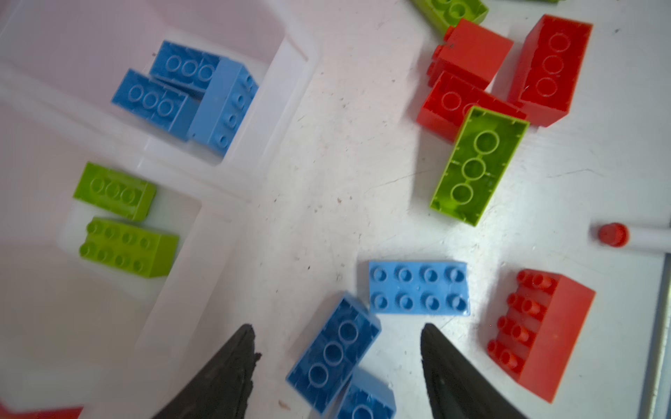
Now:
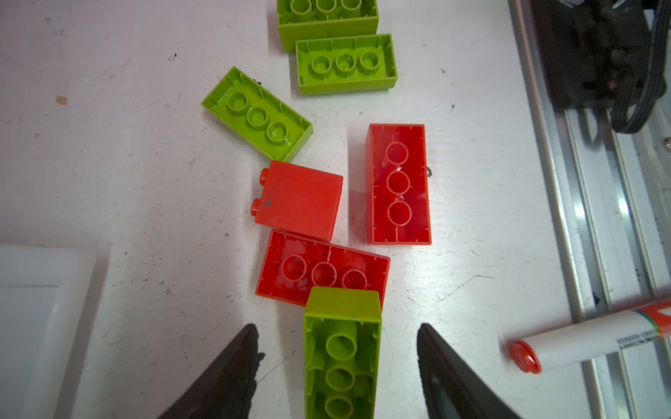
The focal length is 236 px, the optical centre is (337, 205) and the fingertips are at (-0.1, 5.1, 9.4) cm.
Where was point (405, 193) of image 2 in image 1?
[557, 73]
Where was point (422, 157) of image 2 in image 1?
[581, 50]
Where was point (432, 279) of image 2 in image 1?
[546, 160]
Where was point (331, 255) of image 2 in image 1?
[479, 103]
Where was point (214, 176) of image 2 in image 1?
[393, 38]
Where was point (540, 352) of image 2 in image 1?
[632, 229]
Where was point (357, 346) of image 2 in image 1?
[499, 141]
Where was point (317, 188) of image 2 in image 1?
[491, 43]
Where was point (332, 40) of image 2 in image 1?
out of view
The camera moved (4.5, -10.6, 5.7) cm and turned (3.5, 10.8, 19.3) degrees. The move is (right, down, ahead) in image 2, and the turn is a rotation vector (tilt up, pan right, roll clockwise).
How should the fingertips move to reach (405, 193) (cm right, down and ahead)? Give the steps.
In image 1: (557, 73)
Lens distortion: small
Corrected for the turn = (557, 73) rotated by (-3.5, -10.8, -19.3) degrees = (438, 57)
Parallax in y = 57 - 193 = -136 px
Pixels from centre = 57 - 205 = -148 px
Depth = (focal length * move down - pixels from centre * move ahead) / parallax = (236 * (-10.6) - (-148) * 5.7) / (-136) = (-2501.6 - (-843.6)) / (-136) = -1658 / (-136) = 12.2 cm
Right of the camera = (x - centre x) * depth / focal length = (405 - 337) * 12.2 / 236 = 3.5 cm
Down from the camera = (y - centre y) * depth / focal length = (193 - 205) * 12.2 / 236 = -0.6 cm
Offset = (right, down, depth) - fingertips = (3.5, -0.6, 12.2) - (-0.1, 5.1, 9.4) = (3.6, -5.7, 2.8) cm
Between the fingers? no
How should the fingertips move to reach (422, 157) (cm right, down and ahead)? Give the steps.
In image 1: (581, 50)
Lens distortion: small
Corrected for the turn = (581, 50) rotated by (-3.5, -10.8, -19.3) degrees = (448, 36)
Parallax in y = 36 - 157 = -121 px
Pixels from centre = 36 - 205 = -169 px
Depth = (focal length * move down - pixels from centre * move ahead) / parallax = (236 * (-10.6) - (-169) * 5.7) / (-121) = (-2501.6 - (-963.3)) / (-121) = -1538.3 / (-121) = 12.7 cm
Right of the camera: about 4.6 cm
Down from the camera: about -2.4 cm
Offset = (right, down, depth) - fingertips = (4.6, -2.4, 12.7) - (-0.1, 5.1, 9.4) = (4.7, -7.5, 3.3) cm
Between the fingers? no
